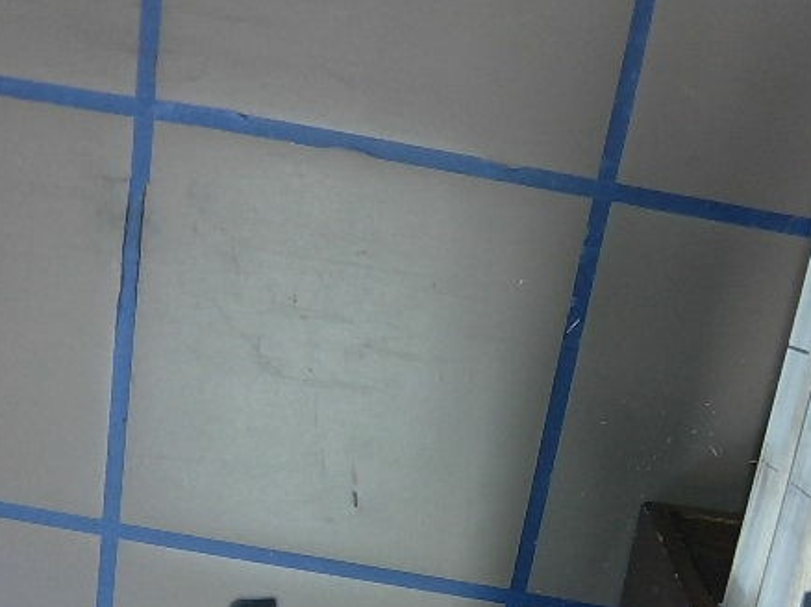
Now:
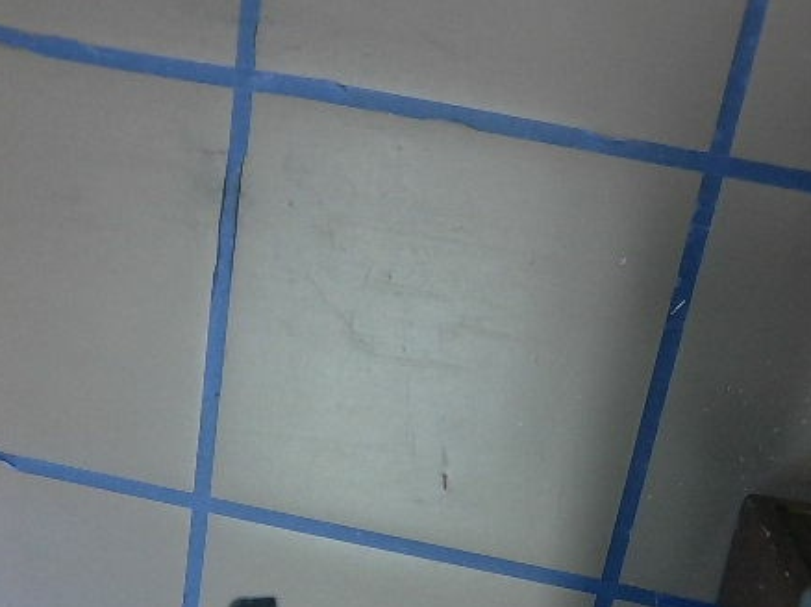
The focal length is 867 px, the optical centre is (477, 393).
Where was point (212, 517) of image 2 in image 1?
[122, 543]
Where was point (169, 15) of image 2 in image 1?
[67, 46]
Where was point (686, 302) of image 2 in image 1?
[580, 321]
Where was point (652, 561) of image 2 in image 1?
[557, 569]
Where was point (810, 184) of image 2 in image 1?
[691, 208]
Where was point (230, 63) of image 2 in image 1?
[130, 93]
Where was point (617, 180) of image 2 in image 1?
[512, 206]
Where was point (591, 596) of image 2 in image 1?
[501, 606]
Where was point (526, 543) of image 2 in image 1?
[436, 556]
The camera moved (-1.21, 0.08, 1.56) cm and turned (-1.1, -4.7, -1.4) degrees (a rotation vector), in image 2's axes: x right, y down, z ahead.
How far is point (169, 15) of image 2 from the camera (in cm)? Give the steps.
Match in image 1: (67, 46)
Lens distortion: small
Without the rotation = (67, 46) rotated by (1.1, 4.7, 1.4) degrees = (157, 30)
Parallax in y = 30 − 15 = 15 px
Pixels from centre = 30 − 393 = -363 px
Depth = (focal length × move down − pixels from centre × move ahead) ÷ parallax = (867 × 0.08 − (-363) × 1.56) ÷ 15 = (69.36 − (-566.28)) ÷ 15 = 635.64 ÷ 15 = 42.4 cm
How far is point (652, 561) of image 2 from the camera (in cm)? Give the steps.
Match in image 1: (557, 569)
Lens distortion: small
Without the rotation = (557, 569) rotated by (1.1, 4.7, 1.4) degrees = (625, 556)
Parallax in x = 625 − 652 = -27 px
Pixels from centre = 625 − 477 = 148 px
Depth = (focal length × move right − pixels from centre × move ahead) ÷ parallax = (867 × (-1.21) − 148 × 1.56) ÷ (-27) = (-1049.07 − 230.88) ÷ (-27) = -1279.95 ÷ (-27) = 47.4 cm
